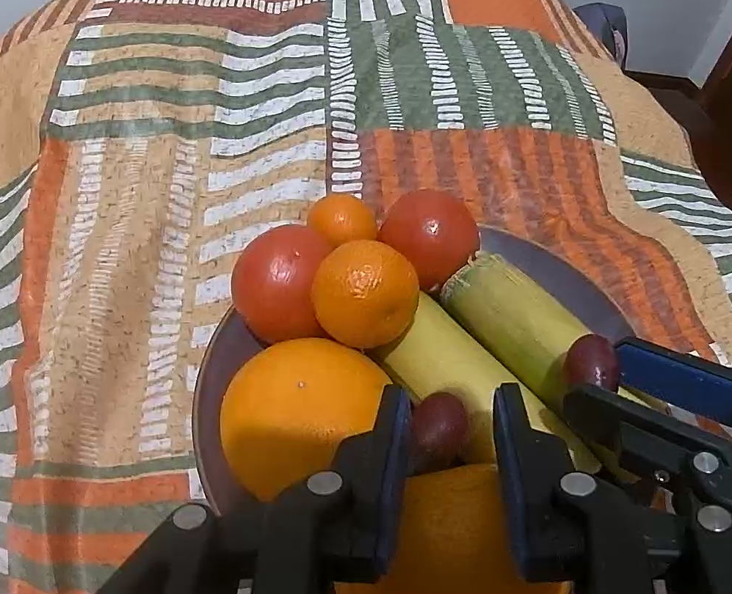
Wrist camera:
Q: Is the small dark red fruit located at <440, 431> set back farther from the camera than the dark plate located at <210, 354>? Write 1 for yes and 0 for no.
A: 0
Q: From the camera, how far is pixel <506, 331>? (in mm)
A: Close to 168 millimetres.
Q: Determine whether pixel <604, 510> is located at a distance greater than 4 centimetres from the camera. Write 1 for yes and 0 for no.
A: 1
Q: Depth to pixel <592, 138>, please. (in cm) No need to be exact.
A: I'd estimate 28 centimetres.
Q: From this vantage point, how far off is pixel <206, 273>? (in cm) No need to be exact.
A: Roughly 22 centimetres from the viewpoint.
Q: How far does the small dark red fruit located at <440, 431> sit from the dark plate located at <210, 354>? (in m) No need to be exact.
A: Somewhere around 0.10 metres.
